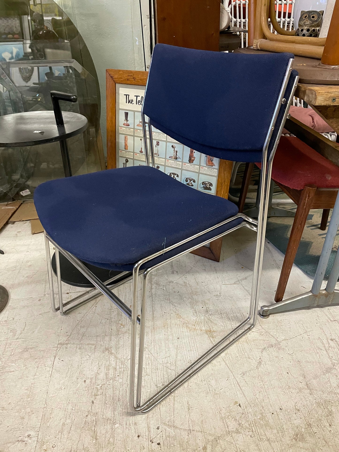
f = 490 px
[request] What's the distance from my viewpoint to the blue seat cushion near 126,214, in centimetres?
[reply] 121.4
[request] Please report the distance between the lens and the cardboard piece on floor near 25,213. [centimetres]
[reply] 214.6
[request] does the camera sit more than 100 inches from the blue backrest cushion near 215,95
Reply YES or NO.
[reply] NO
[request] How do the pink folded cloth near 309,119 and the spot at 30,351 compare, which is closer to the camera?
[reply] spot at 30,351
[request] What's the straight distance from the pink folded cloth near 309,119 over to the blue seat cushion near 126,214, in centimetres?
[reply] 121.5
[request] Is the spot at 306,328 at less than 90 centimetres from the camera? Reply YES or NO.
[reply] NO
